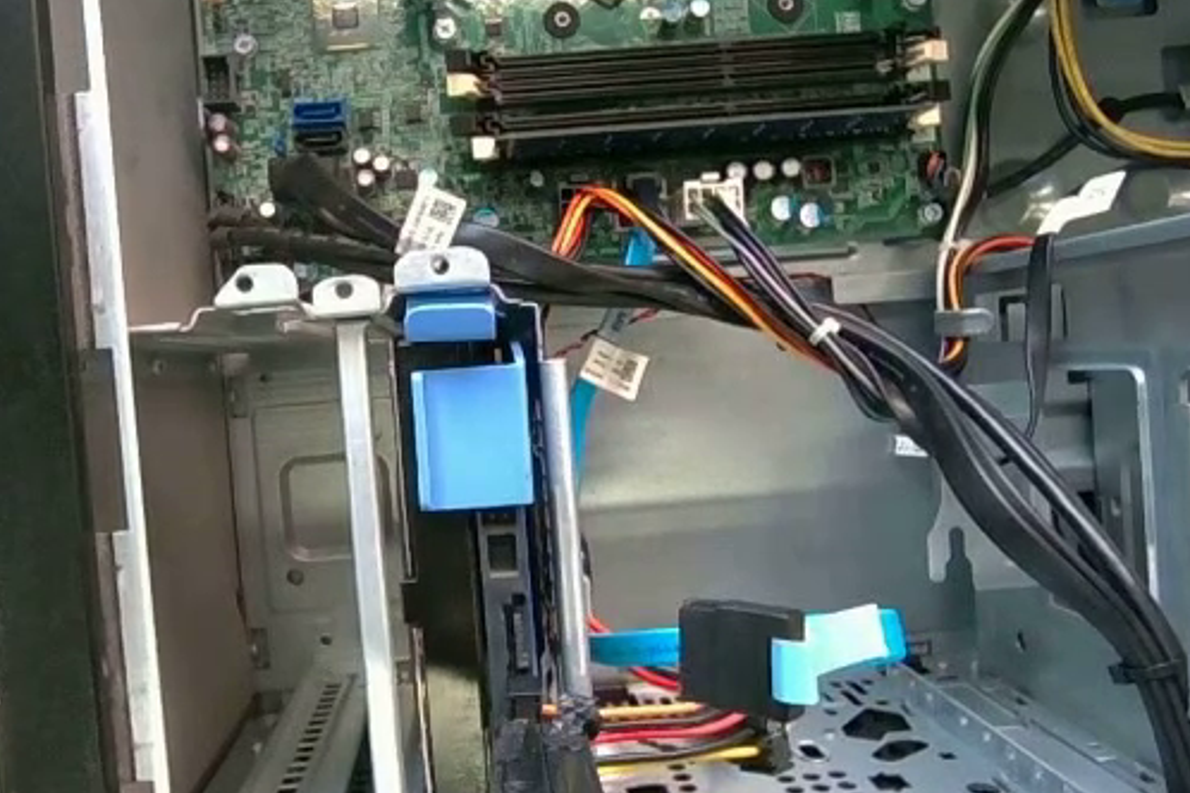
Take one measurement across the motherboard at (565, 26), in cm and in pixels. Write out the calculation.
Actual span: about 24.3 cm
Opposite edges: (199, 26), (933, 26)
Span in the image = 933 - 199 = 734 px
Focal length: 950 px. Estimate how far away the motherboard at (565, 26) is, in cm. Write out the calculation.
Depth = focal length * actual span / span in the image = 950 * 24.3 / 734 = 31.5 cm
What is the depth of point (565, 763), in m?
0.149
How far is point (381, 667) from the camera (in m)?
0.179
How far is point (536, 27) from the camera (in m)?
0.311
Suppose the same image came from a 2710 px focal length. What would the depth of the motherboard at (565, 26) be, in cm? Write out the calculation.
Depth = focal length * actual span / span in the image = 2710 * 24.3 / 734 = 89.7 cm
